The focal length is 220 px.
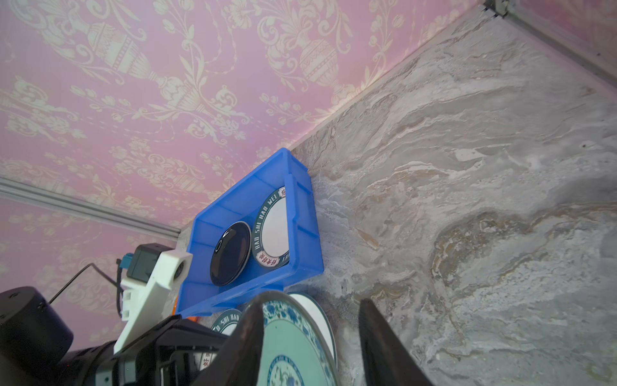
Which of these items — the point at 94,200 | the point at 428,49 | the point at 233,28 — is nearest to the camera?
the point at 233,28

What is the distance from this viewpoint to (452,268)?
277 millimetres

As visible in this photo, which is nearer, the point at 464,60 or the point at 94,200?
the point at 464,60

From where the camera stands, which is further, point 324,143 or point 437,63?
point 324,143

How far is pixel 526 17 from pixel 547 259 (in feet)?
1.178

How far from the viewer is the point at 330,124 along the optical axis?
0.544m

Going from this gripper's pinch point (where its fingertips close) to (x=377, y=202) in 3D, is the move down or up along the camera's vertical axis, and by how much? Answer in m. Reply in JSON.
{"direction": "up", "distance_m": 0.028}

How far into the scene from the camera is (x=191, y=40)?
0.414m

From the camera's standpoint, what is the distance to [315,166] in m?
0.520

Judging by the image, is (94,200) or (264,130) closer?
(264,130)

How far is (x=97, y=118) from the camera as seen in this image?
1.692ft

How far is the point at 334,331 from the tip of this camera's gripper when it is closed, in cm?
29.7

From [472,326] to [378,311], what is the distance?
250 millimetres

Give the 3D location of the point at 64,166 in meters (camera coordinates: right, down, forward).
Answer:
(-0.701, -0.058, 0.617)

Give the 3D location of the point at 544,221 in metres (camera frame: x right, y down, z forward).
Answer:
(0.261, 0.035, 0.241)

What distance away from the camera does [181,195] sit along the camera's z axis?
777mm

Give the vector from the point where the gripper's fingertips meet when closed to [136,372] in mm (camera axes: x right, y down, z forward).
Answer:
(-141, 90, 83)

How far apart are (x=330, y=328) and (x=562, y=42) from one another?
504mm

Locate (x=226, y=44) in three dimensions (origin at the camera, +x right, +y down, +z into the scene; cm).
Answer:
(-16.5, -26.5, 42.5)

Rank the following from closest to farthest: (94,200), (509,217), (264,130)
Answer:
(509,217) → (264,130) → (94,200)

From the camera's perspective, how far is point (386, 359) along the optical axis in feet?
0.204

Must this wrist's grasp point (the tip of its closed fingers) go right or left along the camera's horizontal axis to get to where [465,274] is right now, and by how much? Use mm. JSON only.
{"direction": "right", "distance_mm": 192}

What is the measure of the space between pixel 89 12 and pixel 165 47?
4.37 inches

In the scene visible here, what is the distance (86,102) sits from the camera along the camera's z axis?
48.4cm

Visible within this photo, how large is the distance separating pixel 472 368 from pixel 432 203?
7.26 inches

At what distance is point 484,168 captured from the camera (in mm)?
297

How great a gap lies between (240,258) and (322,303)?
245 millimetres
